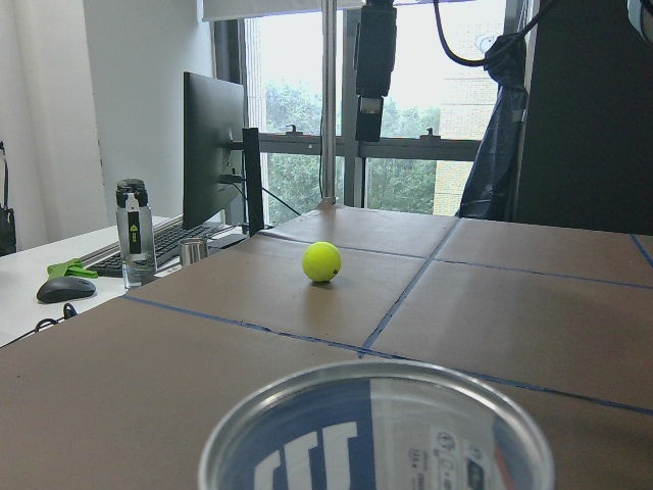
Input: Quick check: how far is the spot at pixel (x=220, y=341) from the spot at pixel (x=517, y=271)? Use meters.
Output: 0.558 metres
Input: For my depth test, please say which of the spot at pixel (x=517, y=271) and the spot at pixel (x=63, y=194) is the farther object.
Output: the spot at pixel (x=63, y=194)
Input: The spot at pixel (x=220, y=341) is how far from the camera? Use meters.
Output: 0.598 metres
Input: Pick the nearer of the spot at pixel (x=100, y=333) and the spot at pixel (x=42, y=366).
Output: the spot at pixel (x=42, y=366)
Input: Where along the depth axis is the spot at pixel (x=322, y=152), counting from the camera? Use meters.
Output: 1.357 metres
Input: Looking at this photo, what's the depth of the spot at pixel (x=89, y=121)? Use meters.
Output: 2.189 metres
